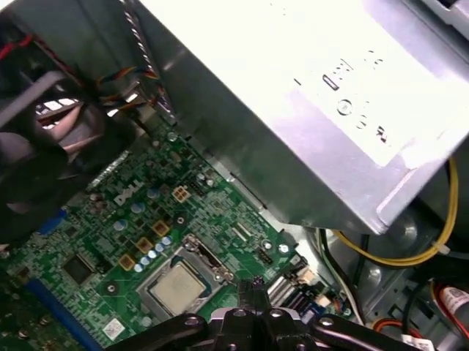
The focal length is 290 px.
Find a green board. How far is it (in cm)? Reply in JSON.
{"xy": [163, 164], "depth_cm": 24.3}
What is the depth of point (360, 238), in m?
0.257
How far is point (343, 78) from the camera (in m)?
0.110
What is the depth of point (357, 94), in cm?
10.9
